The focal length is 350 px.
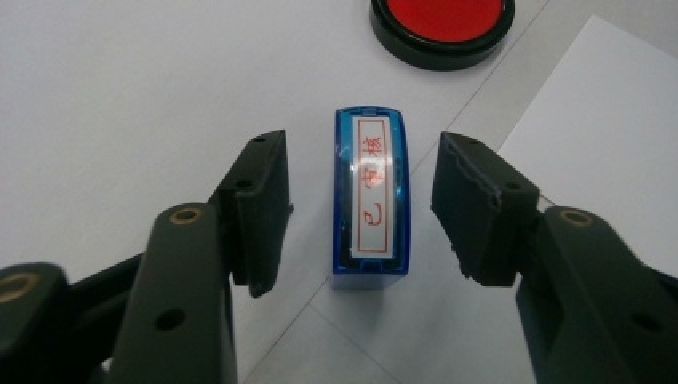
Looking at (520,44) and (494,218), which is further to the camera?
(520,44)

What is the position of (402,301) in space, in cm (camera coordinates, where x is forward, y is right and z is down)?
(13.3, 2.4, 4.2)

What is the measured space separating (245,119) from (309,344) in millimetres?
99

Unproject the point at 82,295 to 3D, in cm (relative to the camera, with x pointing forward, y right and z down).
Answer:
(6.7, -5.0, 2.0)

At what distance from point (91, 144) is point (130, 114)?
0.021 metres

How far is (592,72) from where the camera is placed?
0.167 metres

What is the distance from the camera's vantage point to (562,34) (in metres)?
0.173

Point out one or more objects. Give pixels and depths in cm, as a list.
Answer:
- small blue stamp [370, 205]: 8.8 cm

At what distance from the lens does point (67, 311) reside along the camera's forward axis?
62 mm

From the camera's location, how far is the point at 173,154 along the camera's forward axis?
151 mm

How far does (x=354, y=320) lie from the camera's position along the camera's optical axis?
13.0 cm

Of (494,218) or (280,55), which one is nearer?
(494,218)

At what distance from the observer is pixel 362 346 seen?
127mm

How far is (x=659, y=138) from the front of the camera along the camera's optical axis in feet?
0.511

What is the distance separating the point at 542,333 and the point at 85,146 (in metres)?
0.180

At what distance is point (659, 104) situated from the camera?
16.1cm

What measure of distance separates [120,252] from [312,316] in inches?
3.17

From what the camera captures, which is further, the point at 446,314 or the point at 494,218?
the point at 446,314
